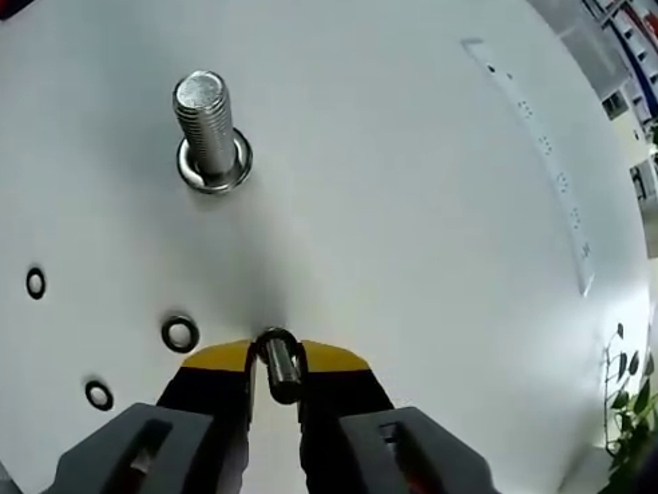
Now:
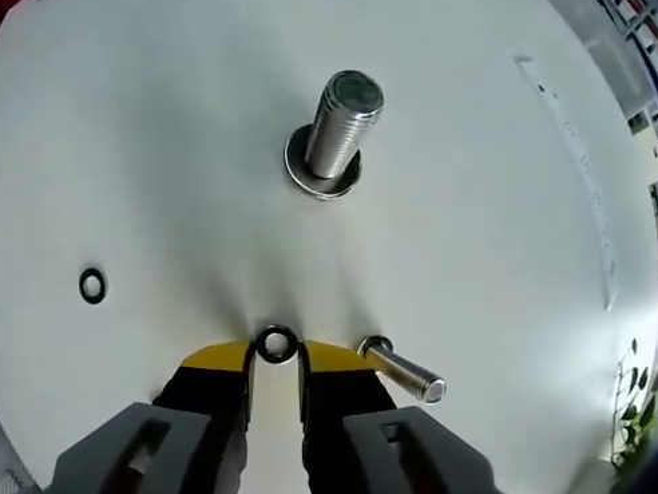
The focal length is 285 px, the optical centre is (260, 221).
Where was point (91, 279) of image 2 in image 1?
[34, 276]
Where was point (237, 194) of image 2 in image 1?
[145, 195]
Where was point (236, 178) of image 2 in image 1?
[145, 181]
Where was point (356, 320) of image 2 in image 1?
[258, 311]
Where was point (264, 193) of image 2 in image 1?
[168, 193]
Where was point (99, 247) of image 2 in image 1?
[40, 248]
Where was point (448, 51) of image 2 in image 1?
[378, 39]
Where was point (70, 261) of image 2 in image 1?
[19, 262]
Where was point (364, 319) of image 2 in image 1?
[267, 310]
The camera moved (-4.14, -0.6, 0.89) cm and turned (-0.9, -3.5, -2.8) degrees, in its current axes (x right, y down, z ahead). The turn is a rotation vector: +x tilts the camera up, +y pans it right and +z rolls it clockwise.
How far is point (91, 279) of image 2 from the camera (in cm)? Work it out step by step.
Match in image 1: (34, 276)
Lens distortion: too large to triangulate
Depth ≈ 13.3 cm
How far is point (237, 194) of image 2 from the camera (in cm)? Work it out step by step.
Match in image 1: (145, 195)
Lens distortion: too large to triangulate
Depth ≈ 14.1 cm
